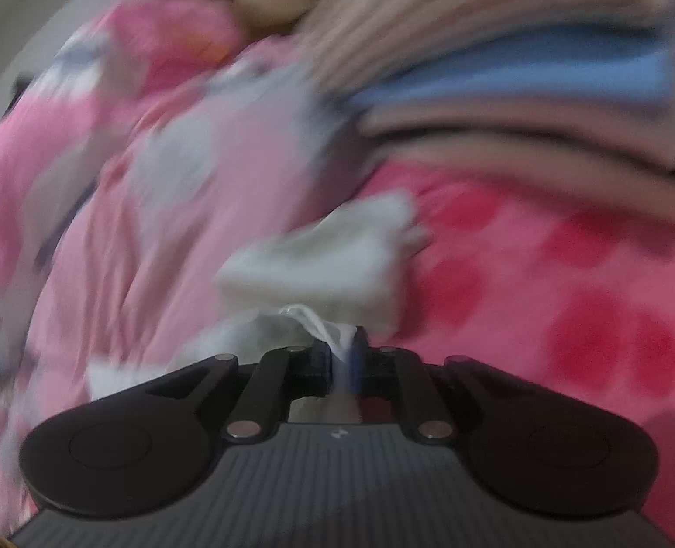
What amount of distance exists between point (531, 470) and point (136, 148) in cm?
39.2

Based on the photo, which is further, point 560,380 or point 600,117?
point 560,380

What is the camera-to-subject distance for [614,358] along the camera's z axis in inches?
4.16

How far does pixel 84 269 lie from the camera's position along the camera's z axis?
26.7 centimetres

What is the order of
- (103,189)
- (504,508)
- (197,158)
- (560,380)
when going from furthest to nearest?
(103,189)
(197,158)
(560,380)
(504,508)

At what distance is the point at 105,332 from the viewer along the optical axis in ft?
0.820

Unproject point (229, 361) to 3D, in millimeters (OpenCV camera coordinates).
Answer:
(-31, 25, 88)

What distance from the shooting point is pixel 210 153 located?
23.6 cm

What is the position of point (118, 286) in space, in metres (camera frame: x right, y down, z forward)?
(-0.194, 0.012, 0.243)

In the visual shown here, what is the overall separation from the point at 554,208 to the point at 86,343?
43.4cm

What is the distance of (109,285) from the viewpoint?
24.8cm

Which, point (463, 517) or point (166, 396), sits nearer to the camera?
point (463, 517)

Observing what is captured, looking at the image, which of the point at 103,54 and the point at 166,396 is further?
the point at 103,54

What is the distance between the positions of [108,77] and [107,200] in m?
0.171

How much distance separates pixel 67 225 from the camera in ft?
1.000

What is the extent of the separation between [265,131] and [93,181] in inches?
9.21

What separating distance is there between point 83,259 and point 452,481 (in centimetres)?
36.8

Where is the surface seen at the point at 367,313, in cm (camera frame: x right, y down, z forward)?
(1.4, 1.8, 15.0)

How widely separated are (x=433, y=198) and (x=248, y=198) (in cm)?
13.4

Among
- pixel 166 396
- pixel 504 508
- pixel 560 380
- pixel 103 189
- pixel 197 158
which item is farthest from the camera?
pixel 103 189

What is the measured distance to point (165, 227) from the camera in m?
0.234

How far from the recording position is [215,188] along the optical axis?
231 mm

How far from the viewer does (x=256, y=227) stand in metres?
0.222
